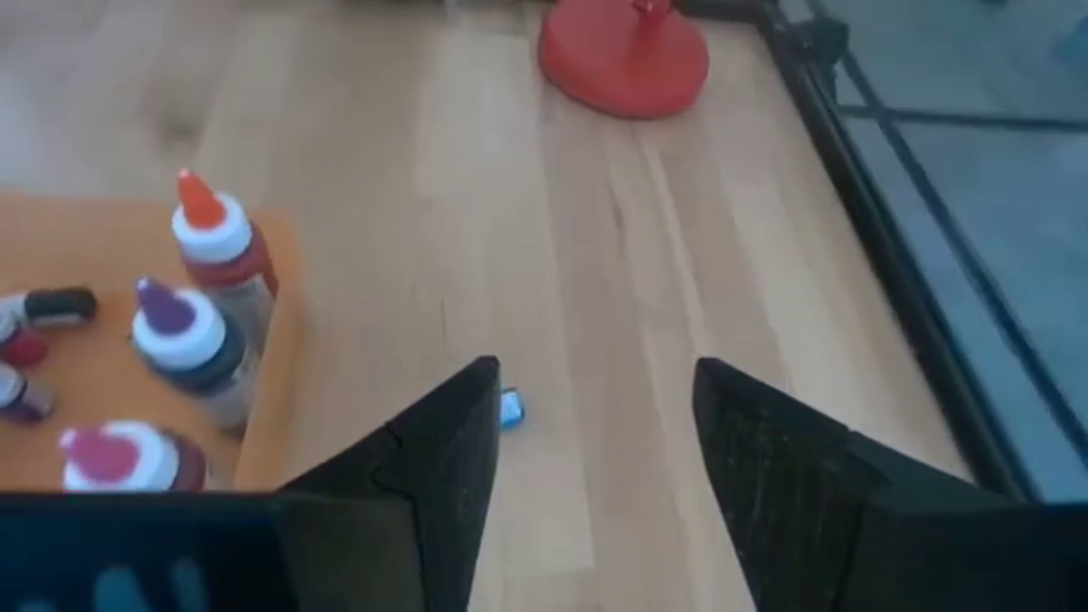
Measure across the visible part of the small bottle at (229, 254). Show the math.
Actual size ≈ 3.4 cm
Endpoints: (196, 281), (260, 231)
Apparent size = √((260 − 196)² + (281 − 231)²) = 81 px
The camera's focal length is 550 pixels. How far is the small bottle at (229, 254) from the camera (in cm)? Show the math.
Distance from the camera = focal length × actual size / apparent size = 550 × 3.4 / 81 = 23.1 cm
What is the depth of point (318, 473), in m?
0.064
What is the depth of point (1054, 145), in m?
2.155
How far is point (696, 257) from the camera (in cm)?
38.9
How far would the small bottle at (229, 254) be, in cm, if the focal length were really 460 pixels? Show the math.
Distance from the camera = focal length × actual size / apparent size = 460 × 3.4 / 81 = 19.3 cm
